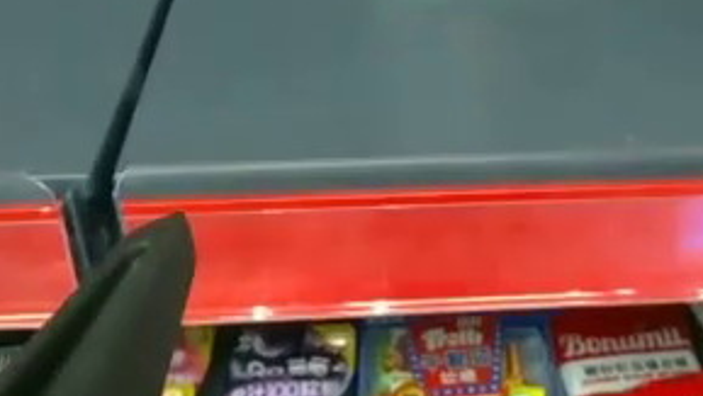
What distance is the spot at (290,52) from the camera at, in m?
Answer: 0.29 metres
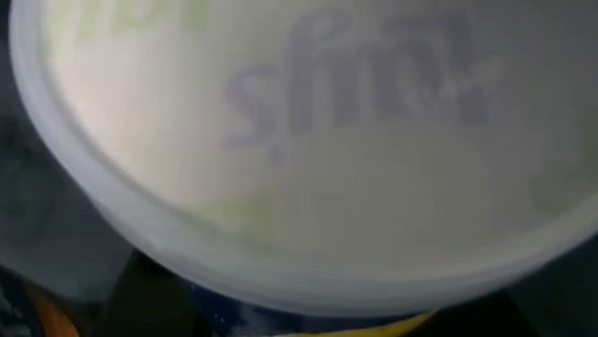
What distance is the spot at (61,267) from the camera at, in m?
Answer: 0.24 metres
